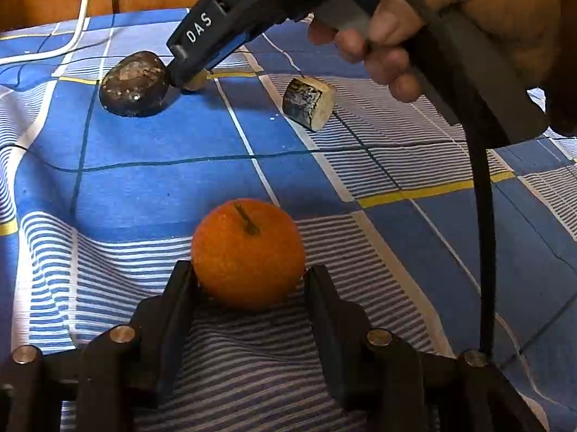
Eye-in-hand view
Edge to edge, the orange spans 0.036 meters.
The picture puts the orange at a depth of 0.099 meters.
